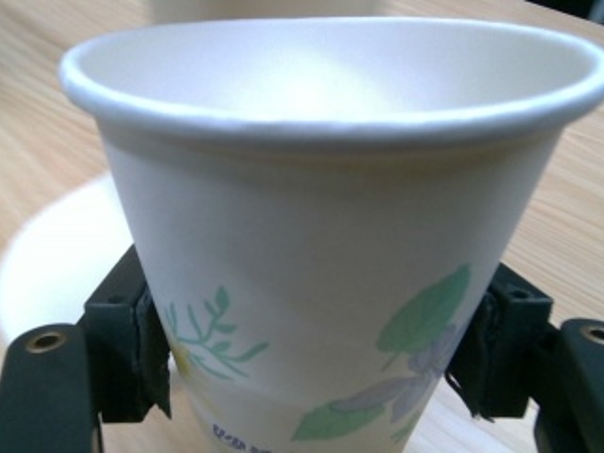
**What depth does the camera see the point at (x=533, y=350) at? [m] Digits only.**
0.074

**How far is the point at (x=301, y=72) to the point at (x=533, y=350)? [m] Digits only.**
0.070

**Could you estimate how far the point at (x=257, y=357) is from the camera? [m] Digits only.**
0.057

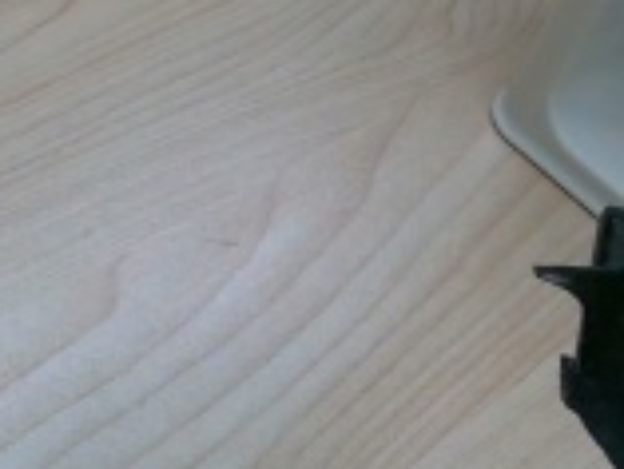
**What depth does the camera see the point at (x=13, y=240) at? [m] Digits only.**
0.217

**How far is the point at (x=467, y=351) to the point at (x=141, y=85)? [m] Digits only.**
0.122

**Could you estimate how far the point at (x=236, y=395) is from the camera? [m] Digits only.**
0.204

